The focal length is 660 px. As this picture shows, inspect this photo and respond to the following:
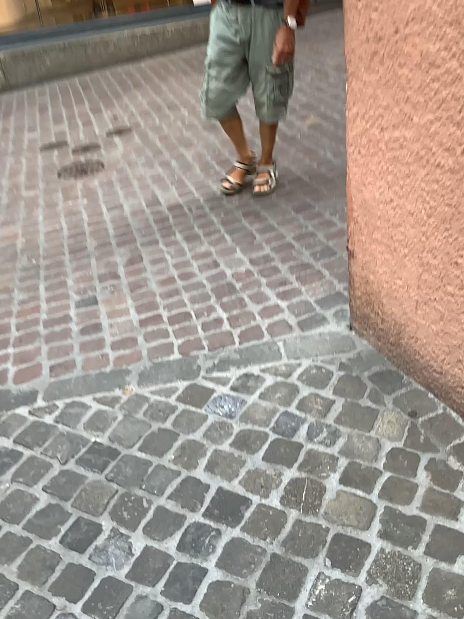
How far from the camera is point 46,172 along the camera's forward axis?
15.0ft

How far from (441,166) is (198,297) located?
1248 millimetres

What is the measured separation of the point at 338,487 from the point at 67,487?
73 cm

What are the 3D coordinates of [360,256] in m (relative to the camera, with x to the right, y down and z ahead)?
(0.38, -0.16, 1.97)

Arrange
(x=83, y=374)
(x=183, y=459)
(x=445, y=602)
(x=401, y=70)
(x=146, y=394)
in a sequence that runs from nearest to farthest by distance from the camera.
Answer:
(x=445, y=602), (x=401, y=70), (x=183, y=459), (x=146, y=394), (x=83, y=374)

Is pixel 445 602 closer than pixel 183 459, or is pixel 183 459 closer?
pixel 445 602

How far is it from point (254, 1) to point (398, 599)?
8.08 ft

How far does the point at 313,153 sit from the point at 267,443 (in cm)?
235

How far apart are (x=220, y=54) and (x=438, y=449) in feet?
6.80

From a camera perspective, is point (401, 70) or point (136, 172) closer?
point (401, 70)

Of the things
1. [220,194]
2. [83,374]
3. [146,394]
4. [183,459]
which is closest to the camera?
[183,459]

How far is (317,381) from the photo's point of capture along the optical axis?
203 cm

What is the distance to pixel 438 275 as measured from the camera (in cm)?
168

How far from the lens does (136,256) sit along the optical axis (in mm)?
3024

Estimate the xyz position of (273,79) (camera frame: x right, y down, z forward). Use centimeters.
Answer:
(19, -105, 300)

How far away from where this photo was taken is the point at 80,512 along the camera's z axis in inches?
68.4

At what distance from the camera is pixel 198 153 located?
4.25 metres

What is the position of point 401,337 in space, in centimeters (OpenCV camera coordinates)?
(49, 8, 194)

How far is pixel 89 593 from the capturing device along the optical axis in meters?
1.53

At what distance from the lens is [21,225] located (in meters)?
3.69

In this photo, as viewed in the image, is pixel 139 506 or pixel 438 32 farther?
pixel 139 506

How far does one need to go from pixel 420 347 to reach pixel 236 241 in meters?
1.29

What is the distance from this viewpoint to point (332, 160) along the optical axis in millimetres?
3654
